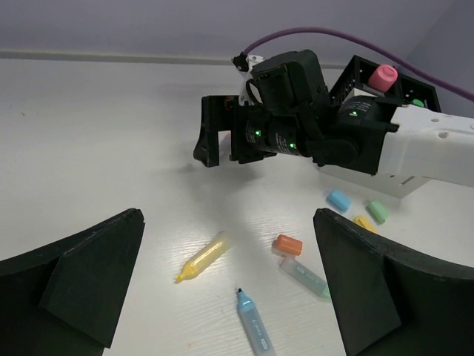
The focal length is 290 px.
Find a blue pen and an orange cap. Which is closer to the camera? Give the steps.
Blue pen: at (257, 335), depth: about 37.6 cm
Orange cap: at (285, 244), depth: about 45.1 cm
Comparison: 37.6 < 45.1
Closer: blue pen
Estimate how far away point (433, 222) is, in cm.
58.1
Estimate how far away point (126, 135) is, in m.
0.494
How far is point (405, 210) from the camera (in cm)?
57.8
